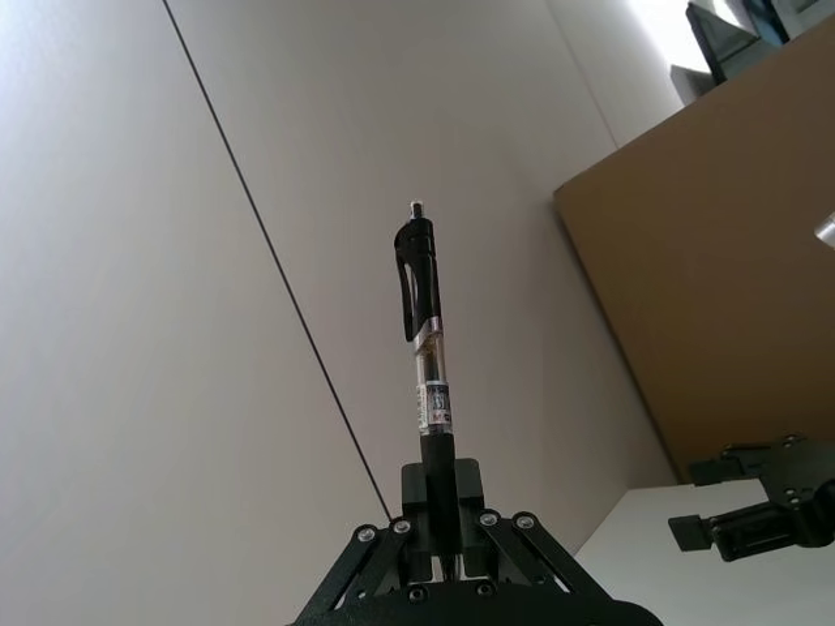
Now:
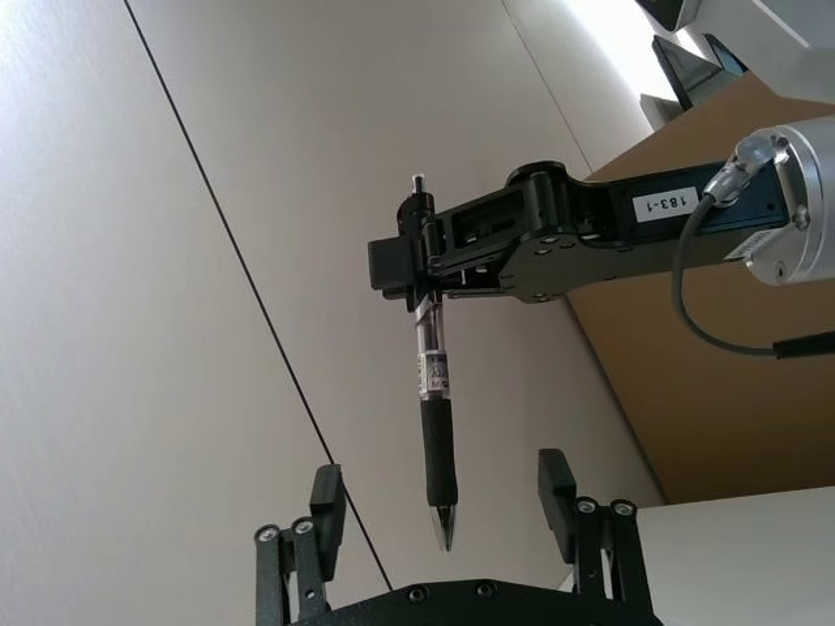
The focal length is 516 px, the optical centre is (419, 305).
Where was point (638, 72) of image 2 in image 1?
[670, 41]
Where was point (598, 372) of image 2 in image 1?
[616, 351]
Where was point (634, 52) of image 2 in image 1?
[667, 21]
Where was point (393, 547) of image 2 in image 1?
hidden
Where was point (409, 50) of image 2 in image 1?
[433, 19]
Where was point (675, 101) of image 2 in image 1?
[707, 72]
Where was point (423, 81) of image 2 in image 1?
[447, 51]
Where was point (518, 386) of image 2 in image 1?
[536, 363]
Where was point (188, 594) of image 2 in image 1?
[213, 552]
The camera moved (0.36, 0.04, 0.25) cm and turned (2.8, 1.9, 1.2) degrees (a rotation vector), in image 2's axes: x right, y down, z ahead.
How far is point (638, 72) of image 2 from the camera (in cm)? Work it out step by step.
Same point in image 1: (670, 41)
Lens distortion: small
Corrected for the turn = (670, 41) rotated by (-2.8, -1.9, -1.2) degrees = (639, 71)
Parallax in x = 639 - 638 = 1 px, too small to triangulate
Estimated depth ≈ 169.1 cm
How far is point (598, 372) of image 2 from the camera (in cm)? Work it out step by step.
Same point in image 1: (616, 351)
Lens distortion: small
Corrected for the turn = (616, 351) rotated by (-2.8, -1.9, -1.2) degrees = (599, 372)
Parallax in x = 599 - 598 = 1 px, too small to triangulate
Estimated depth ≈ 92.6 cm
